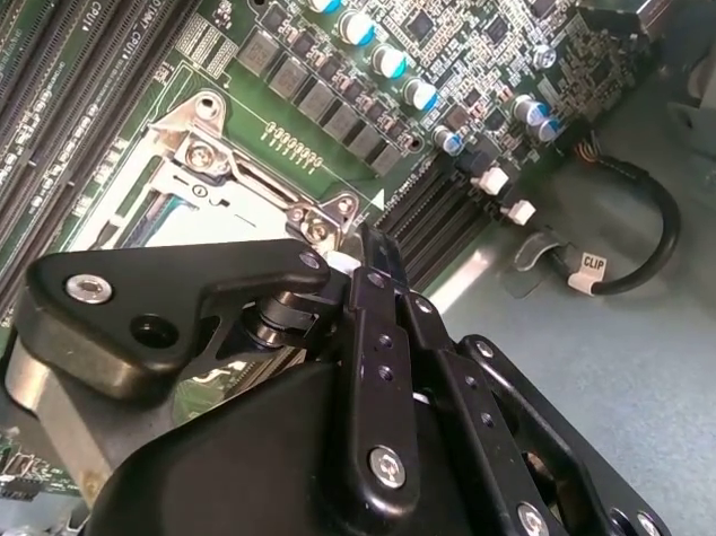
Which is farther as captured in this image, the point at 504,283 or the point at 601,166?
the point at 504,283

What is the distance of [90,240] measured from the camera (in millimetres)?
141

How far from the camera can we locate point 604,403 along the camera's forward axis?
0.135 metres

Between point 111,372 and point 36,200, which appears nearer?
point 111,372

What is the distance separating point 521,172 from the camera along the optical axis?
17.4cm

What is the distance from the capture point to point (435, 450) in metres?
0.079

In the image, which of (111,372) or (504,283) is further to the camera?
(504,283)

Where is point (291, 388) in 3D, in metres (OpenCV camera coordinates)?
(-0.011, 0.021, 0.077)

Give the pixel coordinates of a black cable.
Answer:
(670,223)

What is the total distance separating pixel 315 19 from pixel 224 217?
0.064 metres

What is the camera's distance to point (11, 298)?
14.4 centimetres

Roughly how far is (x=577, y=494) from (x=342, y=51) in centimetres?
12.6

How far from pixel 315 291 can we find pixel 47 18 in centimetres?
9.3

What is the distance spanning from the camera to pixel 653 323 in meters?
0.135

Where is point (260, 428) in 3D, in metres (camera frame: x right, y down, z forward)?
(-0.015, 0.024, 0.066)

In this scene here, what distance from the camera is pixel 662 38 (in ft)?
0.517

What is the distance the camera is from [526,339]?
0.164m

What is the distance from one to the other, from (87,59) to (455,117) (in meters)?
0.110
